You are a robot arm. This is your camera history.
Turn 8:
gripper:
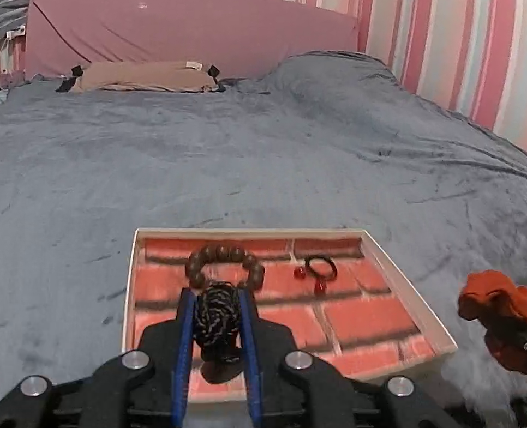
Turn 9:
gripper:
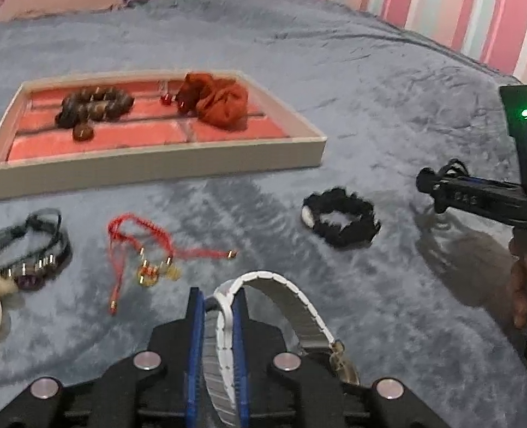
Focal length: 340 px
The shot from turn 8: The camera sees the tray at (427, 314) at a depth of 0.356 m.
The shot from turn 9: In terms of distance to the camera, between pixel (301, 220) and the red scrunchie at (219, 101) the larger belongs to the red scrunchie at (219, 101).
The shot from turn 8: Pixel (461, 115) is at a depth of 1.224 m.
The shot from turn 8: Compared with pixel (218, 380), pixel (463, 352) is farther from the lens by 0.228 m.
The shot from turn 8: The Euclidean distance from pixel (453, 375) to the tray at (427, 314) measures 0.082 m.
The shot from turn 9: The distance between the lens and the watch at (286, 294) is 0.138 m.
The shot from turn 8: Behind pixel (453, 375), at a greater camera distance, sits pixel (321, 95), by 1.030 m.
